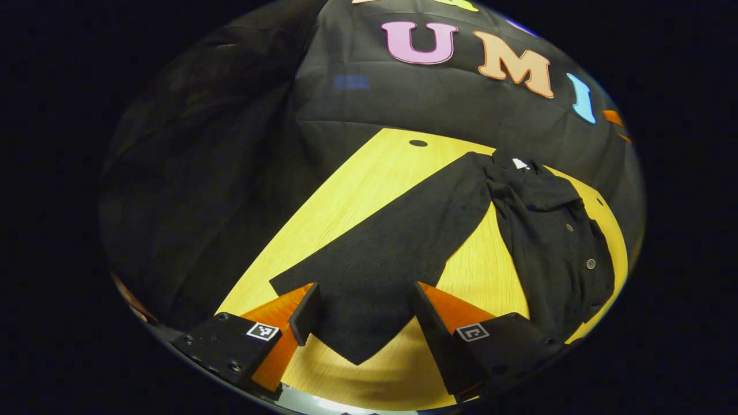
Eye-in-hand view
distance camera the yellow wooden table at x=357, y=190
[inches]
That's 11.1in.

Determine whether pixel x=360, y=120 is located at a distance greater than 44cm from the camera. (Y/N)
Y

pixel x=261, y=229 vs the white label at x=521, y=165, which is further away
Pixel x=261, y=229 lies farther out.

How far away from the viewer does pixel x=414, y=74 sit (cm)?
It's about 49.6cm away.

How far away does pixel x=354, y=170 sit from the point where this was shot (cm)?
It's about 32.9cm away.

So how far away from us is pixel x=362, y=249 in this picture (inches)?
The depth is 7.6in.

